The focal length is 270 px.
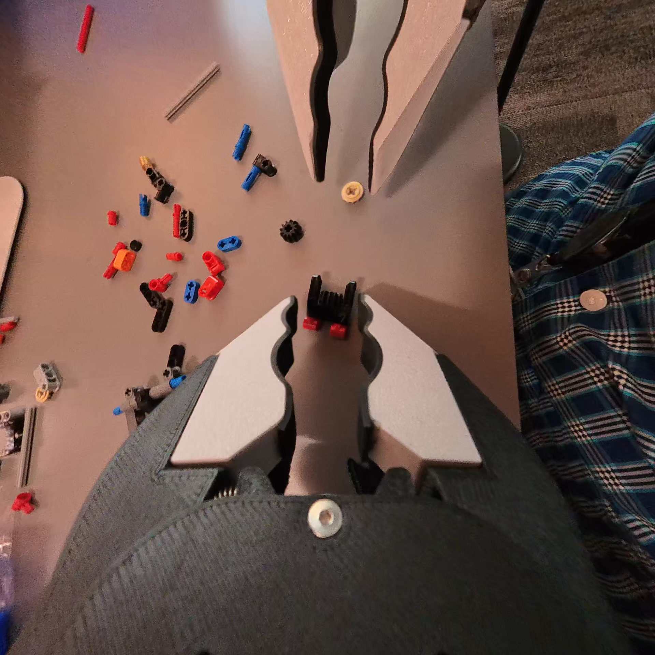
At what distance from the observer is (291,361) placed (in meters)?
0.111

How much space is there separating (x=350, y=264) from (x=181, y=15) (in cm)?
26.8

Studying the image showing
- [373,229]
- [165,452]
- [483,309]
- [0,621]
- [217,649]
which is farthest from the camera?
[0,621]

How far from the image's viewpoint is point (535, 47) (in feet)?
2.936

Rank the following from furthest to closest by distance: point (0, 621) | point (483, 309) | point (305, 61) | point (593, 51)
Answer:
point (593, 51), point (0, 621), point (483, 309), point (305, 61)

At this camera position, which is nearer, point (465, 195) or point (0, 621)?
point (465, 195)

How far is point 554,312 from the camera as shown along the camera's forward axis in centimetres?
14.0

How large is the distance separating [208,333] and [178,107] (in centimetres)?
18.1

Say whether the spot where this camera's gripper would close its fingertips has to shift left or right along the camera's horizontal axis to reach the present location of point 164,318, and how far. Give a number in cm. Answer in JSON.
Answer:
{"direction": "left", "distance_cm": 11.0}

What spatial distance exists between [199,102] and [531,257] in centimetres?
29.1

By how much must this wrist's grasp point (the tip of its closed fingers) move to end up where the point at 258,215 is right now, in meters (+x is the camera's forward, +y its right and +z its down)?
(0.030, -0.046, -0.059)

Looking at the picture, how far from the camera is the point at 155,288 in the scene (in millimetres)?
185

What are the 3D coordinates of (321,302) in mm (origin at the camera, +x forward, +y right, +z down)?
(152, -3, -14)

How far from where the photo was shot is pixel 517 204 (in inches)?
10.23

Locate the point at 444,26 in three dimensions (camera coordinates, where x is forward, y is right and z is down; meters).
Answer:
(0.089, 0.038, -0.098)

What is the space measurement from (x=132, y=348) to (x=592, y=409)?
0.875 ft

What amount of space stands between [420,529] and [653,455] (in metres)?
0.114

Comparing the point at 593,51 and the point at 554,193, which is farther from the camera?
the point at 593,51

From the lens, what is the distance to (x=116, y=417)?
0.615ft

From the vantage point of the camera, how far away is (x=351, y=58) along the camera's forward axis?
17.9cm

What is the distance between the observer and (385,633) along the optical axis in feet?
0.123

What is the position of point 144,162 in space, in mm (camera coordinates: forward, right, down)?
(205, -136, -123)

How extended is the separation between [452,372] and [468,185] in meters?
0.117

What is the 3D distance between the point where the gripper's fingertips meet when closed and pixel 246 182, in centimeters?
10.0

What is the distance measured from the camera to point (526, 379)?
15.7 cm

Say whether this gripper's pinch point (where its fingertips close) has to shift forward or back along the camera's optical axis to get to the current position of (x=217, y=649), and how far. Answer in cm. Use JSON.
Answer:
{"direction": "back", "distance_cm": 11.5}

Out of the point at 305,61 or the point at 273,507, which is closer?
the point at 273,507
